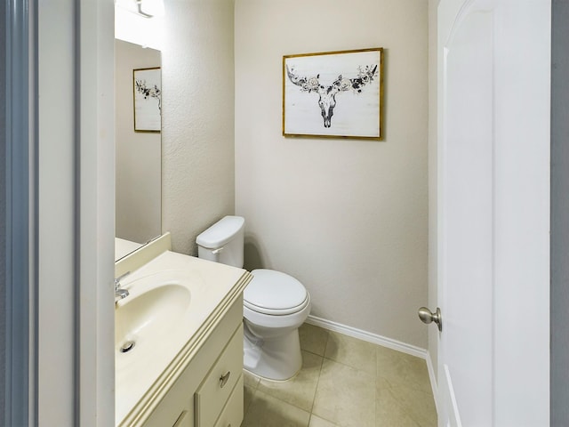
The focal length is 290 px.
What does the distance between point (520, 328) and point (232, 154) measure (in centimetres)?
198

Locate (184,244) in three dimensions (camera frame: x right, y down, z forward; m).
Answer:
(-0.58, 0.18, 1.68)

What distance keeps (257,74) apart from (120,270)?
5.01 feet

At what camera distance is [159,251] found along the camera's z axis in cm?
147

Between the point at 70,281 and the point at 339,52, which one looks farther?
the point at 339,52

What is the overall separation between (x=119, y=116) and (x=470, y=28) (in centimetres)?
120

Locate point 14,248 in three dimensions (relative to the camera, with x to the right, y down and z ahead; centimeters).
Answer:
(-29, 4, 31)

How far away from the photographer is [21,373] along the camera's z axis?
322mm

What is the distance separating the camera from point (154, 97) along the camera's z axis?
4.49 ft

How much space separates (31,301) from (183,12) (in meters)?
1.66

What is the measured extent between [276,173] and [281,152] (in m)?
0.15

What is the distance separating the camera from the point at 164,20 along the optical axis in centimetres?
139

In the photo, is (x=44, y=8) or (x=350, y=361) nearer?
(x=44, y=8)

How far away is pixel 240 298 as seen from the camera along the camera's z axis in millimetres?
1176

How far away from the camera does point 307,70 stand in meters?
1.85

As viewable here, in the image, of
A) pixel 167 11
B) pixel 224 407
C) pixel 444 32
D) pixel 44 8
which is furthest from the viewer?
pixel 167 11

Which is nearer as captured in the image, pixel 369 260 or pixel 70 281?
pixel 70 281

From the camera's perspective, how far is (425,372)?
67.5 inches

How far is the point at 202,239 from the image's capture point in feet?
5.43

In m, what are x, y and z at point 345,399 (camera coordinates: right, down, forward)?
(0.32, 0.98, 1.53)

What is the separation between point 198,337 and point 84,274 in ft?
1.88

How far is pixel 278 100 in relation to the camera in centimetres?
198

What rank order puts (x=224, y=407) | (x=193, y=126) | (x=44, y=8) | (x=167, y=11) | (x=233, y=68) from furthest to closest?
(x=233, y=68) → (x=193, y=126) → (x=167, y=11) → (x=224, y=407) → (x=44, y=8)
